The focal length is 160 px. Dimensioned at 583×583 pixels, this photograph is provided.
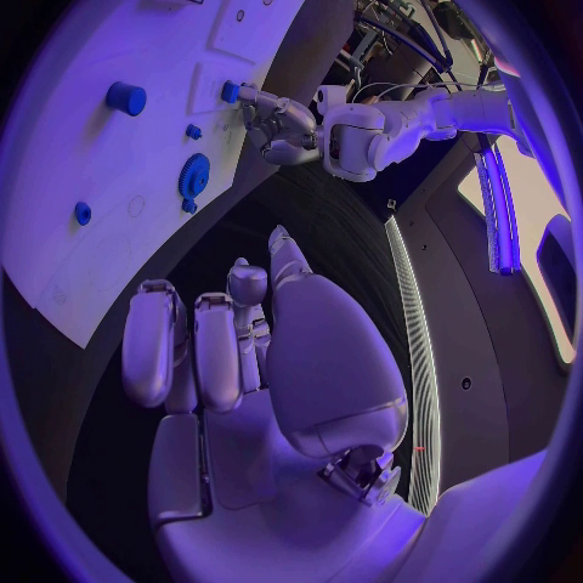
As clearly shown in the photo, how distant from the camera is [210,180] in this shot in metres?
0.262

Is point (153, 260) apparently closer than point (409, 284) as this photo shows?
Yes

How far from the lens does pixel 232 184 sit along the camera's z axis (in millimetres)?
371

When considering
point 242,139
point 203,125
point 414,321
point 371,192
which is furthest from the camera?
point 371,192

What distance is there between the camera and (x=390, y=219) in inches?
105.64

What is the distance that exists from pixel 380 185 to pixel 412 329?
7.329 ft

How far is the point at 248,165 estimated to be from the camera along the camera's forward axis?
39.2 cm

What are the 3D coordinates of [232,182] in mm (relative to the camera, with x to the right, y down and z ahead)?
(-134, -217, 365)

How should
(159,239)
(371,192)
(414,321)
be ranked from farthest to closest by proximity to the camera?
(371,192) → (414,321) → (159,239)

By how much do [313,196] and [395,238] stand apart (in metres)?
1.762

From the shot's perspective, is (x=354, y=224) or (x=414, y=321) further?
(x=354, y=224)

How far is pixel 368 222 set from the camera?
2158 mm

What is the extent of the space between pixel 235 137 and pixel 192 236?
192 millimetres

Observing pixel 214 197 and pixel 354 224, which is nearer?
pixel 214 197

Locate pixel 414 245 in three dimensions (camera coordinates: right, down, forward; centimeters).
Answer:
(176.7, -50.0, 182.5)

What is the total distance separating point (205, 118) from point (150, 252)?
6.86 inches

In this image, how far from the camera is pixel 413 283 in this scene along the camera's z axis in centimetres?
157.2

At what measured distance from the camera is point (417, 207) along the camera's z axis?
2.106 meters

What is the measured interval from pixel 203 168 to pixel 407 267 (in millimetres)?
2317

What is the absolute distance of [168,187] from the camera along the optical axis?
0.171 meters

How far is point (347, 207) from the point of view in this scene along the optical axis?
189.6 cm

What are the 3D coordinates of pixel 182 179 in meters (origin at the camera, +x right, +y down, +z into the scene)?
(-0.143, -0.124, 0.180)

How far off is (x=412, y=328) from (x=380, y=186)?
2.215 metres
